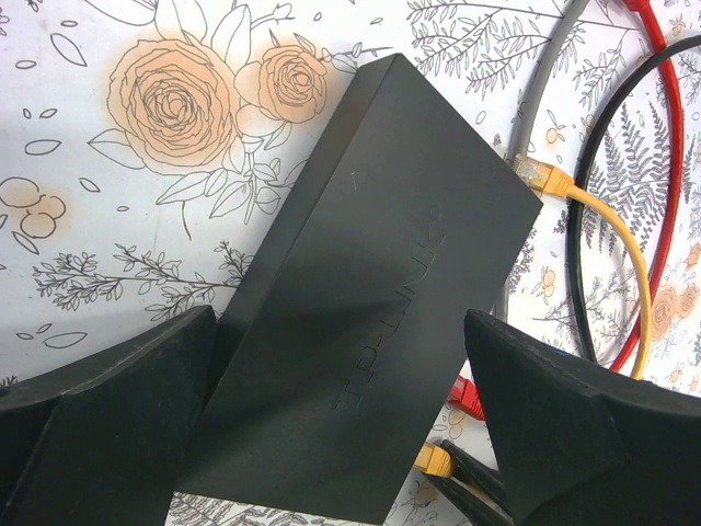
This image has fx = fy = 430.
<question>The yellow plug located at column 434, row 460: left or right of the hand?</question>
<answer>Right</answer>
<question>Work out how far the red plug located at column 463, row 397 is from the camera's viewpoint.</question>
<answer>21.0cm</answer>
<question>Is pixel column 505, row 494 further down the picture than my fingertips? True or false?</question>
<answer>True</answer>
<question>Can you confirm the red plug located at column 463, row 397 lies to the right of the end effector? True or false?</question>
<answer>True</answer>
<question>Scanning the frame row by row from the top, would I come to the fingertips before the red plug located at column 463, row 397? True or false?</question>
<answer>True</answer>
